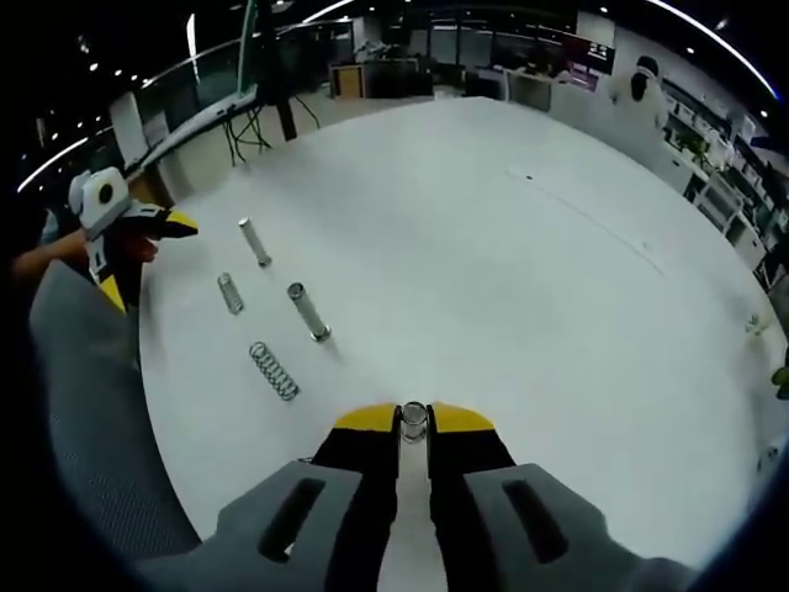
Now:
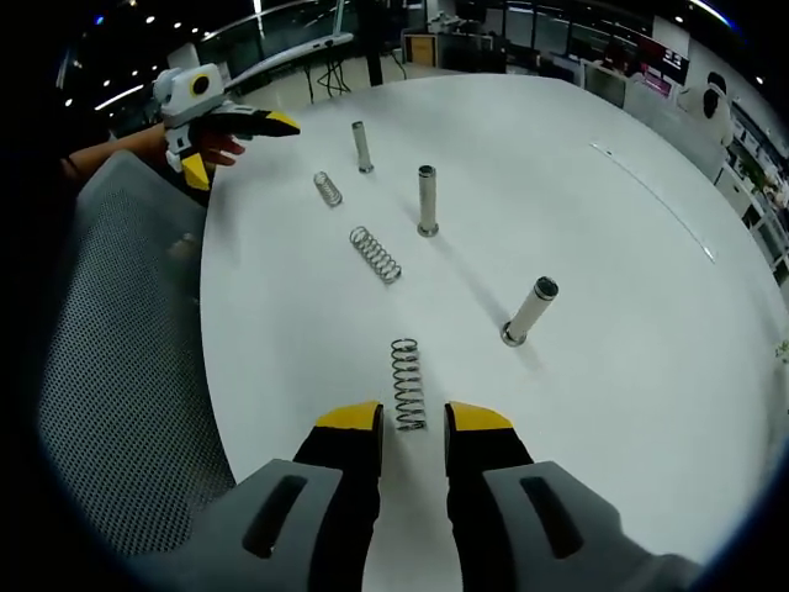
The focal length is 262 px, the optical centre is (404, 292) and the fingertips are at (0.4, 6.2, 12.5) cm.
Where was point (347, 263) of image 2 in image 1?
[252, 377]
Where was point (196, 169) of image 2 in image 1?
[112, 293]
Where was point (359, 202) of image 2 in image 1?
[259, 306]
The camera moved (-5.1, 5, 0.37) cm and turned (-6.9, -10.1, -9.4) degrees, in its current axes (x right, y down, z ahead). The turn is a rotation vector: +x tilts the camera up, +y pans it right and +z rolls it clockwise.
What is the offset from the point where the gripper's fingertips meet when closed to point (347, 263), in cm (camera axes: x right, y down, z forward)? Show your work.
Same point in image 1: (252, 377)
Lens distortion: too large to triangulate
Depth ≈ 19.4 cm
Right of the camera = (x - centre x) * depth / focal length = (347 - 404) * 19.4 / 262 = -4.2 cm
Down from the camera = (y - centre y) * depth / focal length = (263 - 292) * 19.4 / 262 = -2.1 cm
From the fingertips = (right, down, depth) - fingertips = (-4.2, -2.1, 19.4) - (0.4, 6.2, 12.5) = (-4.6, -8.3, 6.9) cm
Would closing now pinch that exact spot? no
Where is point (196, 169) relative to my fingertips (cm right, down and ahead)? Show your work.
Same point in image 1: (112, 293)
Lens distortion: too large to triangulate
Depth ≈ 15.6 cm
Right of the camera ≈ -18.3 cm
Down from the camera ≈ -10.9 cm
From the fingertips = (right, down, depth) - fingertips = (-18.3, -10.9, 15.6) - (0.4, 6.2, 12.5) = (-18.7, -17.1, 3.1) cm
Would closing now pinch that exact spot? no
